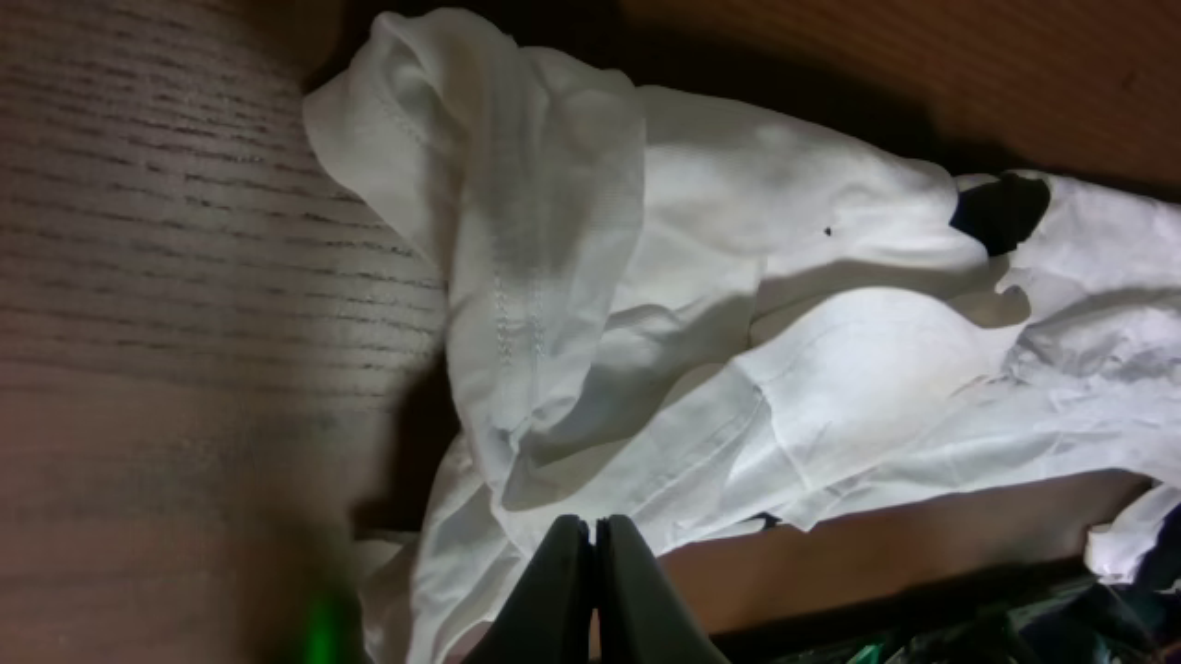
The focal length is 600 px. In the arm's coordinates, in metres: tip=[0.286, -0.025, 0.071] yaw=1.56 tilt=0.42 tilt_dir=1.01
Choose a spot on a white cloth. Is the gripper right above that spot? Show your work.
White cloth: pixel (744, 347)
Spot straight below the gripper: (480, 275)
Error right in the image ≈ 0.065 m
Error up in the image ≈ -0.021 m
Image right, in the arm's axes = (cos(yaw), sin(yaw)) = (cos(1.56), sin(1.56)) = (0.011, 1.000)
Image up, in the arm's axes = (-sin(yaw), cos(yaw)) = (-1.000, 0.011)
Move = error right * image right + error up * image up = 0.065 * (0.011, 1.000) + (-0.021) * (-1.000, 0.011) = (0.022, 0.065) m
New position = tip + move = (0.286, -0.025) + (0.022, 0.065) = (0.308, 0.040) m
Distance to move = sqrt(0.022^2 + 0.065^2) = 0.069 m
Lined up (within 0.02 m)? 0.069 >= 0.02, so no
